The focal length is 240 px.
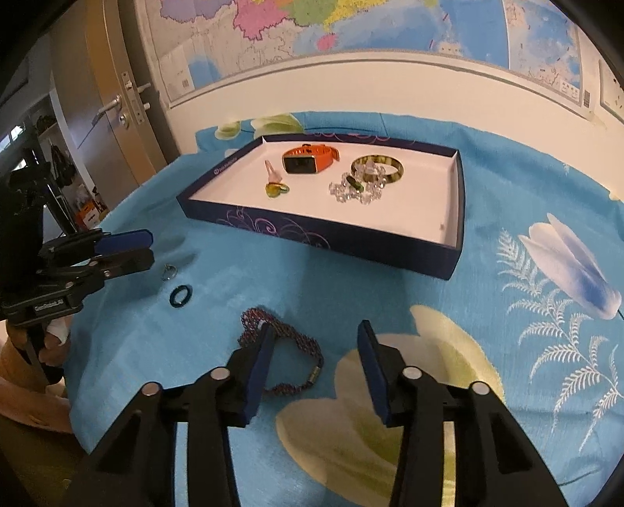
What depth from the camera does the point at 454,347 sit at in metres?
0.119

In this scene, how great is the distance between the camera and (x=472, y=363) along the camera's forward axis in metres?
0.109

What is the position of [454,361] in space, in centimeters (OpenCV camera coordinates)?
(8.1, 5.3, 11.3)

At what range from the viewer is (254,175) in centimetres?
30.4

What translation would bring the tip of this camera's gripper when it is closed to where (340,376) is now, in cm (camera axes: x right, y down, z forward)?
(1.4, 2.4, -0.5)

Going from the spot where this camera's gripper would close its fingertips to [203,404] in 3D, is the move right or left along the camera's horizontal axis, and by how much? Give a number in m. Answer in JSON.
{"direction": "left", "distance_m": 0.035}

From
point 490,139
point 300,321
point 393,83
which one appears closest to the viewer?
point 300,321

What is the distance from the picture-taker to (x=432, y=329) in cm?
13.1

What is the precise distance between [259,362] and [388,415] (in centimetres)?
5.3

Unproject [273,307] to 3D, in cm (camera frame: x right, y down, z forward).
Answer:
(-2.8, 2.6, 16.3)

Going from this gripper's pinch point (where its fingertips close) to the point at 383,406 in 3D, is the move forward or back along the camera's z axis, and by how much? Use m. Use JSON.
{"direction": "back", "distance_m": 0.061}

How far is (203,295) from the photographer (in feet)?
0.592

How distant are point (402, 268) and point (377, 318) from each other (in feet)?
0.147

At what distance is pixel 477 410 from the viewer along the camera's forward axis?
52 mm

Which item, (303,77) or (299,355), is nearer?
(299,355)

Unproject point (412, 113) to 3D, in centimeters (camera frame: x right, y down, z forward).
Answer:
(15.2, -23.9, 28.6)

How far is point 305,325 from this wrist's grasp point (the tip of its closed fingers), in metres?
0.022

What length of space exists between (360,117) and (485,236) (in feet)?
0.887

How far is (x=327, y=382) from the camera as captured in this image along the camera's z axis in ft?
0.406

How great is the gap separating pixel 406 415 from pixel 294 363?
0.084 meters

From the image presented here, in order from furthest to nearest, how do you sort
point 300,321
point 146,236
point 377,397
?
point 146,236, point 300,321, point 377,397

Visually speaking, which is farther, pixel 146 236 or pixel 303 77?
pixel 303 77

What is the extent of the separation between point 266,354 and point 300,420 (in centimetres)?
4.7

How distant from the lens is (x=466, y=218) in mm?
189

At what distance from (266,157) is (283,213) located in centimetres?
21.3

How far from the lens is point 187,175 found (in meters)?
0.369

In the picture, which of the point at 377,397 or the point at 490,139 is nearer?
the point at 377,397
